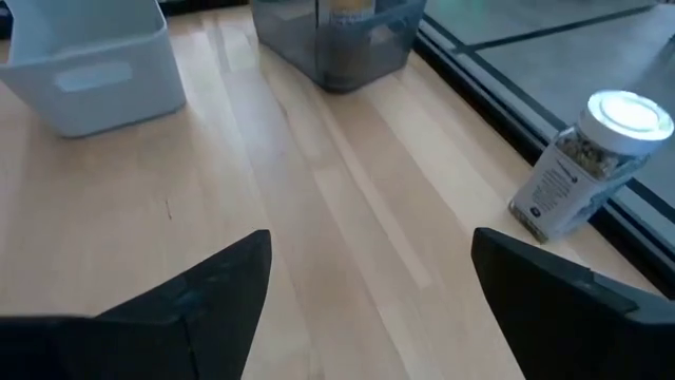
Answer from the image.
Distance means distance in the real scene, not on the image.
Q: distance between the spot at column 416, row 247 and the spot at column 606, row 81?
About 2420 mm

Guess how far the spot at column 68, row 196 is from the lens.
About 285 mm

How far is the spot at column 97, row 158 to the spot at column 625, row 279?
About 450 mm

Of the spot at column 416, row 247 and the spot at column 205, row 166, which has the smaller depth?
The spot at column 416, row 247

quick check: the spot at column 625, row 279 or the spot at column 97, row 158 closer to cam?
The spot at column 625, row 279

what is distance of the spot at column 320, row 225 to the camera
About 275 mm

